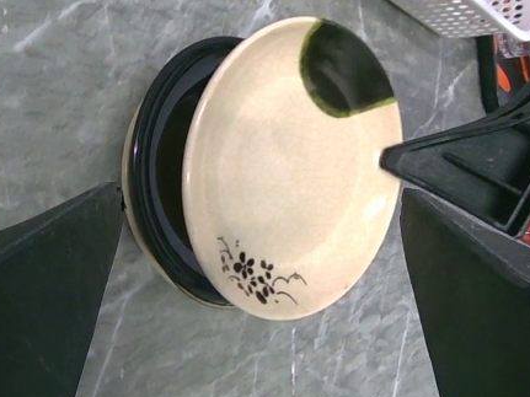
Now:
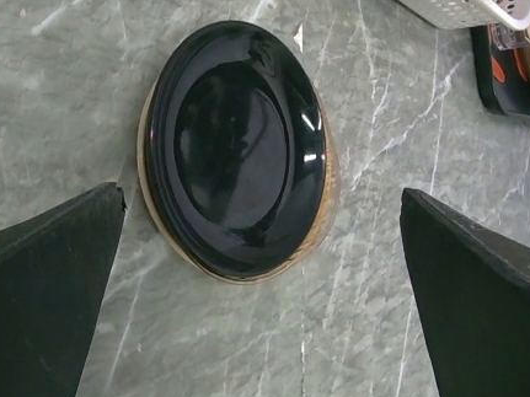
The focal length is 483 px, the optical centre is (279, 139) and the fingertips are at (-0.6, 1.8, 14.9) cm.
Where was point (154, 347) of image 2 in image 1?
[137, 372]
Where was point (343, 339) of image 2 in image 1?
[335, 359]
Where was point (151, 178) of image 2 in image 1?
[136, 197]
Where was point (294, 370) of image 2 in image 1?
[283, 392]
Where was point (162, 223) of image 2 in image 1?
[146, 244]
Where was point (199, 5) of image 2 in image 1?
[192, 17]
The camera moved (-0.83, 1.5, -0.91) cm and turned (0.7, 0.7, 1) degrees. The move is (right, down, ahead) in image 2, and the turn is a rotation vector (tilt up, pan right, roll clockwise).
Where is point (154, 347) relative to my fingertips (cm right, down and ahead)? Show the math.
In image 1: (137, 372)
Lens distortion: small
Without the rotation = (137, 372) rotated by (-0.7, -0.7, -1) degrees = (134, 383)
Shift in y = 383 - 347 = 36 px
Pixels from centre = 383 - 139 = 244 px
Depth = (focal length · move down - pixels from centre · move ahead) / shift = (483 · 1.5 - 244 · (-0.91)) / 36 = (724.5 - (-222.04)) / 36 = 946.54 / 36 = 26.3 cm
Right of the camera = (x - centre x) · depth / focal length = (154 - 279) · 26.3 / 483 = -6.8 cm
Down from the camera = (y - centre y) · depth / focal length = (347 - 139) · 26.3 / 483 = 11.3 cm
Offset = (right, down, depth) - fingertips = (-6.8, 11.3, 26.3) - (-0.6, 1.8, 14.9) = (-6.2, 9.5, 11.4) cm
Would closing now pinch that exact spot? no
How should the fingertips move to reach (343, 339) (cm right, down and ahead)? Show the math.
In image 1: (335, 359)
Lens distortion: small
Without the rotation = (335, 359) rotated by (-0.7, -0.7, -1) degrees = (333, 365)
Shift in y = 365 - 339 = 26 px
Pixels from centre = 365 - 139 = 226 px
Depth = (focal length · move down - pixels from centre · move ahead) / shift = (483 · 1.5 - 226 · (-0.91)) / 26 = (724.5 - (-205.66)) / 26 = 930.16 / 26 = 35.8 cm
Right of the camera ≈ 4.8 cm
Down from the camera ≈ 15.0 cm
Offset = (right, down, depth) - fingertips = (4.8, 15.0, 35.8) - (-0.6, 1.8, 14.9) = (5.4, 13.2, 20.9) cm
Would closing now pinch that exact spot? no
